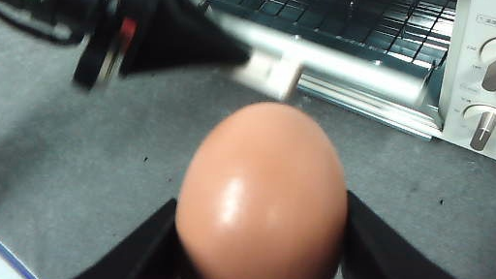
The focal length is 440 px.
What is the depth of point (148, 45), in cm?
28.0
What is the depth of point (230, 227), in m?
0.09
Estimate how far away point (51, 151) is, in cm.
51.4
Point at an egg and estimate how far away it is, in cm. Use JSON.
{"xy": [263, 201], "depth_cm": 9.3}
